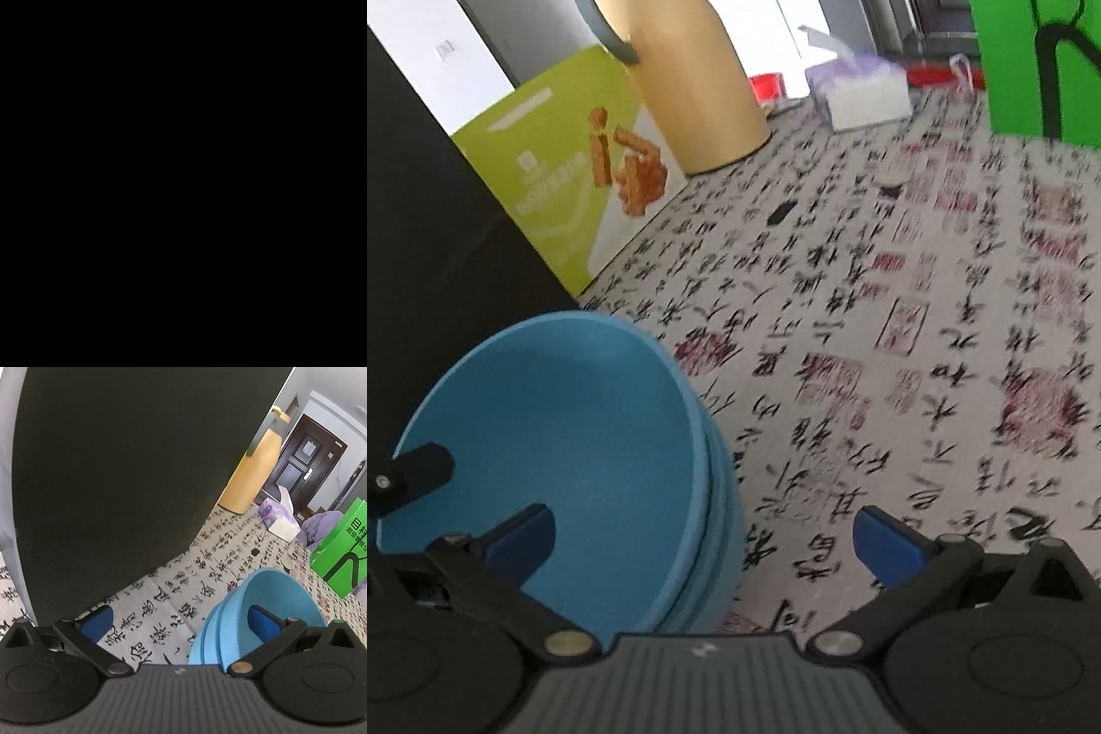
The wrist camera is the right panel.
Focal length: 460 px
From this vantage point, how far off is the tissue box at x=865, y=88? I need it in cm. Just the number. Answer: 43.9
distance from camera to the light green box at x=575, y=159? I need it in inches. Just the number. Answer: 15.4
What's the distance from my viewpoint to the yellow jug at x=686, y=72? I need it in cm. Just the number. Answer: 42.9
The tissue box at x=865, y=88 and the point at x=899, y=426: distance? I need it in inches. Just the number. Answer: 16.2
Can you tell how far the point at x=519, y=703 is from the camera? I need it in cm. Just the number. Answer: 3.9
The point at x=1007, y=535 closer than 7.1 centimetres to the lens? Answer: no
